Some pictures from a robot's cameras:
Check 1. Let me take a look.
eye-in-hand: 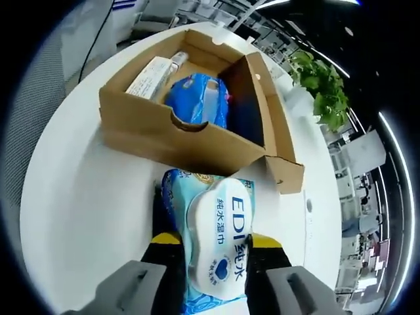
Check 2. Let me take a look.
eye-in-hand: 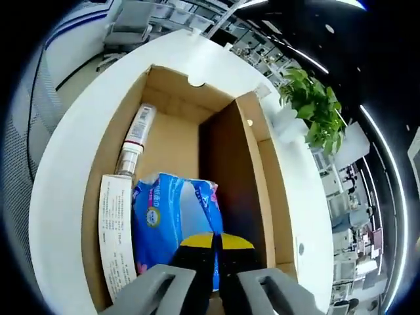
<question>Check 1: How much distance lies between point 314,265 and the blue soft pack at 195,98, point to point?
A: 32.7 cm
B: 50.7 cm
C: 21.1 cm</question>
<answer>B</answer>
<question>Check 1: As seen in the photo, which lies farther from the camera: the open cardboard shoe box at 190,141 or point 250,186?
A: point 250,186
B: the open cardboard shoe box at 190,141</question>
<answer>A</answer>
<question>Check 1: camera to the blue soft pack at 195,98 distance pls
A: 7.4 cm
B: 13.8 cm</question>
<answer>B</answer>
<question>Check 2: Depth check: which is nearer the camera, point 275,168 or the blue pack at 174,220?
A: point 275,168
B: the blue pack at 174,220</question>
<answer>B</answer>
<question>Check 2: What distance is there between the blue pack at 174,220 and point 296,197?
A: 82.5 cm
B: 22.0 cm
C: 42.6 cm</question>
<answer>C</answer>
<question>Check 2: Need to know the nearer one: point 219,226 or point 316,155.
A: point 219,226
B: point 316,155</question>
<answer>A</answer>
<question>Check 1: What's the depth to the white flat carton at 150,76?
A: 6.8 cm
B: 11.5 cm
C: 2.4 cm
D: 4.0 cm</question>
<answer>B</answer>
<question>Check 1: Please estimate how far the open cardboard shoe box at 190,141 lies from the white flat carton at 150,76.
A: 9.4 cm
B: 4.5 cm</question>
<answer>A</answer>
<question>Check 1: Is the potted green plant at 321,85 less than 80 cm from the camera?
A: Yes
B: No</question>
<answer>A</answer>
